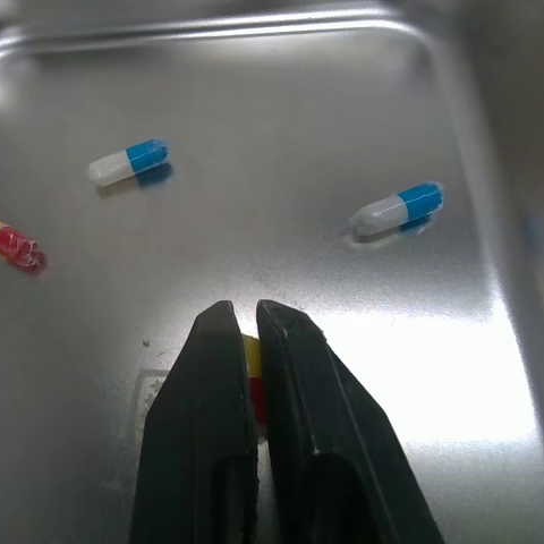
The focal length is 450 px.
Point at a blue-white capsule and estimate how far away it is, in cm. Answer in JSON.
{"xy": [145, 155], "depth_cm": 12.5}
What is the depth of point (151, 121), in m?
0.142
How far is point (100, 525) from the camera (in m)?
0.092
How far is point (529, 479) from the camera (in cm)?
8.6
